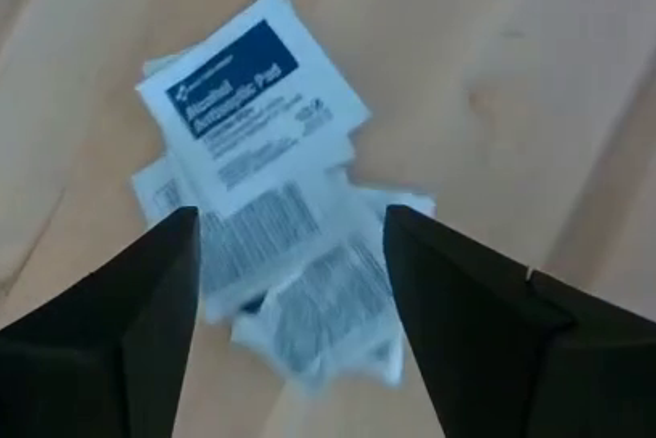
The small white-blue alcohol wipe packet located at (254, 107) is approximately 0.052 m in width.
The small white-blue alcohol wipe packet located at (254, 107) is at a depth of 0.152 m.
